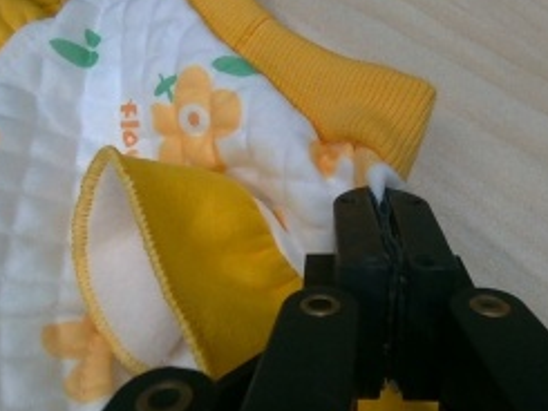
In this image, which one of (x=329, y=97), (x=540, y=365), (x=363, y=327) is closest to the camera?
(x=540, y=365)

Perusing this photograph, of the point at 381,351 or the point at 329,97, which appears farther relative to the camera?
the point at 329,97

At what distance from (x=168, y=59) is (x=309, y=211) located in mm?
56

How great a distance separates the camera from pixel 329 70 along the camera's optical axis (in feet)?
0.351

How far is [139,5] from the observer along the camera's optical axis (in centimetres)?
13.7

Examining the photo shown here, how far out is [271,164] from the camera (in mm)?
104

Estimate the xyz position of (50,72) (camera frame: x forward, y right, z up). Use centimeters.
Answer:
(13.3, -5.7, 3.5)

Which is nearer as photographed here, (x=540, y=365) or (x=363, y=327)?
(x=540, y=365)

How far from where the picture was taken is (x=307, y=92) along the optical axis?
11.1 centimetres

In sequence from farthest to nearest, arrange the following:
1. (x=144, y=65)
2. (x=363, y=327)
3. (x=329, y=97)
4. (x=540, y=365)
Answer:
(x=144, y=65) → (x=329, y=97) → (x=363, y=327) → (x=540, y=365)

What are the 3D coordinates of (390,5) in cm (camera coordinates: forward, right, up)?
(15.2, 3.8, 6.5)

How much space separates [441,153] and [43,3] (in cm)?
13.1

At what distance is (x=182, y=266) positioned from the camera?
9.3cm

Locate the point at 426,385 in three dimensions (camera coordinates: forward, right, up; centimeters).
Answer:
(7.6, 2.5, -2.9)

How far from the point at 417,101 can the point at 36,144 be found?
0.087 meters

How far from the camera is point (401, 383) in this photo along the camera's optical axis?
7.7 cm

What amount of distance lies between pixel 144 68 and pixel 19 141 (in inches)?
1.40

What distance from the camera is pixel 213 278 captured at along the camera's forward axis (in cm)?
9.6

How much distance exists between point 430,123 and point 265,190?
6.1 cm

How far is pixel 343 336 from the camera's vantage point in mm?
63

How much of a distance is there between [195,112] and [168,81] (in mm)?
13

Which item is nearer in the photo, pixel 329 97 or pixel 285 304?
pixel 285 304

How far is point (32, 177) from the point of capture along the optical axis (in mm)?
111
